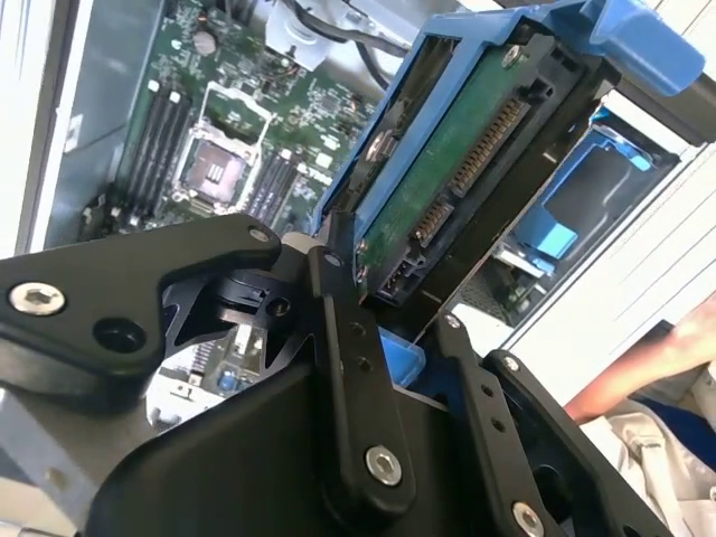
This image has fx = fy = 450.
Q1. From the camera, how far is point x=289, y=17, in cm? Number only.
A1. 33.6

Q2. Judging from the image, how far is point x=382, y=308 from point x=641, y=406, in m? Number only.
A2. 1.134

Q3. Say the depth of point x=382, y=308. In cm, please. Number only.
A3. 12.1

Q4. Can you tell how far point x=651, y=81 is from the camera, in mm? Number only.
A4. 87

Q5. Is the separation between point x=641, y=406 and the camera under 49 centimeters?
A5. Nope.

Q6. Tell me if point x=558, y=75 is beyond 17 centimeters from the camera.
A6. Nope.

